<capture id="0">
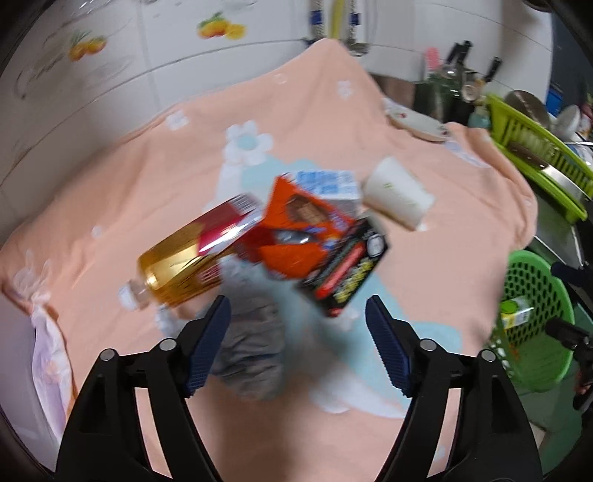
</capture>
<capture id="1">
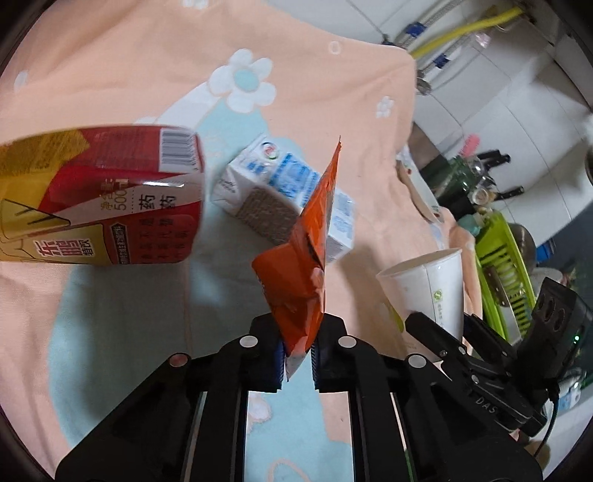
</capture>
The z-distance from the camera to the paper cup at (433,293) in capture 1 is 138 millimeters.
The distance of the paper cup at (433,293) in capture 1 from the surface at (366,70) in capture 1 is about 362 millimeters.
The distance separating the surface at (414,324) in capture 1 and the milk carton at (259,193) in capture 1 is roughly 142 millimeters.
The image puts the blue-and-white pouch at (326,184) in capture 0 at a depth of 278 millimeters.
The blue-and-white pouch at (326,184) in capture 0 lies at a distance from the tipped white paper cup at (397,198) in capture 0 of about 89 millimeters.
